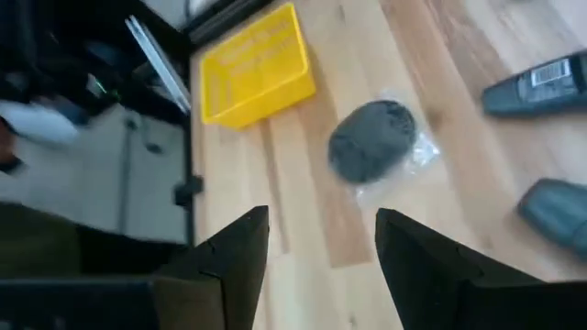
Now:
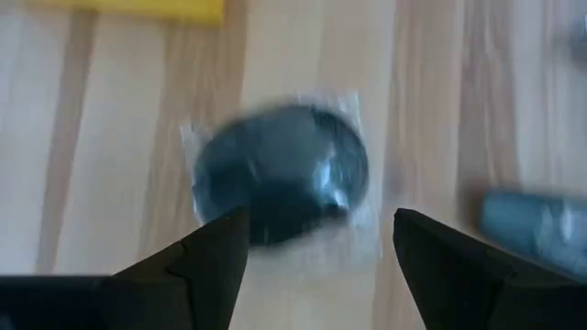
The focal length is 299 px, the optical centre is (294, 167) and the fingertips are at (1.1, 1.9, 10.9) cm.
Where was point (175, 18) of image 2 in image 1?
[298, 103]
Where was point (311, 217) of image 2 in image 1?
[388, 158]
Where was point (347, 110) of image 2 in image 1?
[389, 95]
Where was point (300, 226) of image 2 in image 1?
[383, 166]
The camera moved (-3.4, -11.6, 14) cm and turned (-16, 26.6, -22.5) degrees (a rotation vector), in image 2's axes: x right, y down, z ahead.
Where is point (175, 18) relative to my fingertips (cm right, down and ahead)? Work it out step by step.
Same point in image 1: (298, 103)
Lens distortion: small
With the camera's turn undone = (298, 103) rotated by (16, -26.6, 22.5) degrees = (195, -25)
Shift in y = -25 − 18 = -43 px
Pixels from centre = -25 − 167 = -192 px
Depth = (focal length × move down − pixels from centre × move ahead) ÷ shift = (299 × (-11.6) − (-192) × 14) ÷ (-43) = (-3468.4 − (-2688)) ÷ (-43) = -780.4 ÷ (-43) = 18.1 cm
Right of the camera = (x − centre x) × depth ÷ focal length = (175 − 294) × 18.1 ÷ 299 = -7.2 cm
Down from the camera = (y − centre y) × depth ÷ focal length = (18 − 167) × 18.1 ÷ 299 = -9.0 cm
Offset = (right, down, depth) − fingertips = (-7.2, -9.0, 18.1) − (1.1, 1.9, 10.9) = (-8.3, -10.9, 7.2) cm
Would closing now pinch that exact spot? no
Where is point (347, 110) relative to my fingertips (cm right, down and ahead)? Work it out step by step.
Same point in image 1: (389, 95)
Lens distortion: small
With the camera's turn undone = (389, 95) rotated by (16, -26.6, 22.5) degrees = (290, 24)
Shift in y = 24 − 110 = -86 px
Pixels from centre = 24 − 167 = -143 px
Depth = (focal length × move down − pixels from centre × move ahead) ÷ shift = (299 × (-11.6) − (-143) × 14) ÷ (-86) = (-3468.4 − (-2002)) ÷ (-86) = -1466.4 ÷ (-86) = 17.1 cm
Right of the camera = (x − centre x) × depth ÷ focal length = (347 − 294) × 17.1 ÷ 299 = 3.0 cm
Down from the camera = (y − centre y) × depth ÷ focal length = (110 − 167) × 17.1 ÷ 299 = -3.3 cm
Offset = (right, down, depth) − fingertips = (3.0, -3.3, 17.1) − (1.1, 1.9, 10.9) = (1.9, -5.2, 6.2) cm
Would closing now pinch that exact spot? no
